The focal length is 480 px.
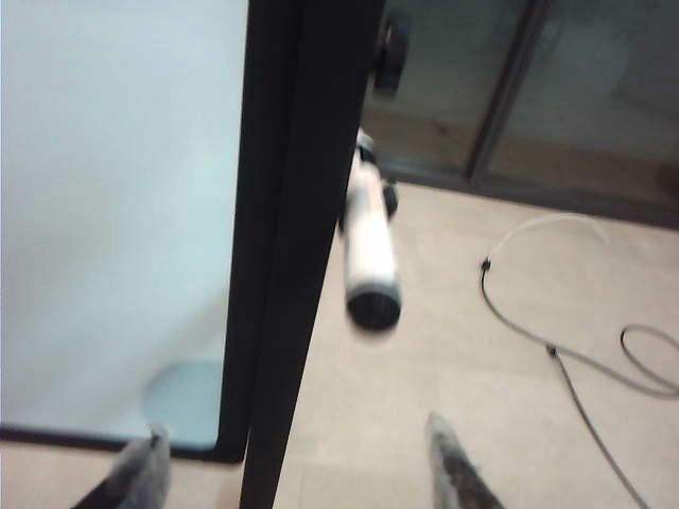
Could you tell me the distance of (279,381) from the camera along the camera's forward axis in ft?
0.69

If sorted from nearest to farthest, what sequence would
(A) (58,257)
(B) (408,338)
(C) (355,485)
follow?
(A) (58,257) < (C) (355,485) < (B) (408,338)

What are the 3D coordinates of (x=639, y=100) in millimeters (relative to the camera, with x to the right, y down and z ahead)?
(1108, -577, 1828)

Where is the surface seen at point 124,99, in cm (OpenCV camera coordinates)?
(-7.0, -4.9, 15.4)

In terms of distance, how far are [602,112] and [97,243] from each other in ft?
6.76

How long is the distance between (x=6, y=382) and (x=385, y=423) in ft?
3.12

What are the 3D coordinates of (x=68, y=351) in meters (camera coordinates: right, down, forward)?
(-0.129, 0.046, 0.227)

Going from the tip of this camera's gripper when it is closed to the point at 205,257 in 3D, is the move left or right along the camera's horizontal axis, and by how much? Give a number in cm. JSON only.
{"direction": "left", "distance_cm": 4.7}

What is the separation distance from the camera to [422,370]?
1244 mm

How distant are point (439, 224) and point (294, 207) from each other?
1.72m

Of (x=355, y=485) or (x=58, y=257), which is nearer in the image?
(x=58, y=257)

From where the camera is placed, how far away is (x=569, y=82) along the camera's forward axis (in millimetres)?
1787

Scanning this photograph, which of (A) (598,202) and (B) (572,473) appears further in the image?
(A) (598,202)

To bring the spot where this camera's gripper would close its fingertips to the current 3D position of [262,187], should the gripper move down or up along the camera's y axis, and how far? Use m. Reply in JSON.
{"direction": "up", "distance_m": 0.060}

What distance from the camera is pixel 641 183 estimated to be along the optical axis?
2.04 metres

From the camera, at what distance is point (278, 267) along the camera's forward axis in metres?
0.17

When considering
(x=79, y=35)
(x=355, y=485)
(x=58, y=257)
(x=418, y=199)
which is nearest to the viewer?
(x=79, y=35)

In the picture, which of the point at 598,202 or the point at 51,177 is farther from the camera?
the point at 598,202

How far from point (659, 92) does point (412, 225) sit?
3.445 ft

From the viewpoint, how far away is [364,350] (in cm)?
126.1

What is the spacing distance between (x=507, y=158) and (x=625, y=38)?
0.56 meters

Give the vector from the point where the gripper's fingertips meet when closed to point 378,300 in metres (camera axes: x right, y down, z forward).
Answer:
(0.017, -0.025, 0.030)

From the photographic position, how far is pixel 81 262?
0.19 m

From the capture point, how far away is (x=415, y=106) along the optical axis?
6.061ft

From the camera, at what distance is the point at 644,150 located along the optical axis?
1.95 m

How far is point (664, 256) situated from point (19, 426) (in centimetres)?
225.6

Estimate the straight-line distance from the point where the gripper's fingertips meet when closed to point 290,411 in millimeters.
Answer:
134
